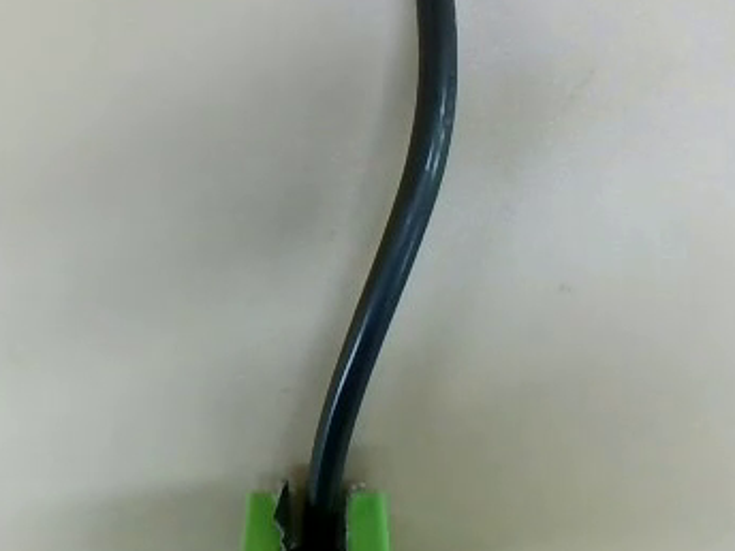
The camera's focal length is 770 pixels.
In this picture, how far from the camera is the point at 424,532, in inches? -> 6 inches.
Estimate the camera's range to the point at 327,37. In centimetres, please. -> 14 centimetres.
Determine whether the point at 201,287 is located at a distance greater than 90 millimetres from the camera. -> Yes.
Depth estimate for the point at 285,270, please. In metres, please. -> 0.15 metres.
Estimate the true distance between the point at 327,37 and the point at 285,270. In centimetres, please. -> 5 centimetres.
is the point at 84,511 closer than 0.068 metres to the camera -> No.
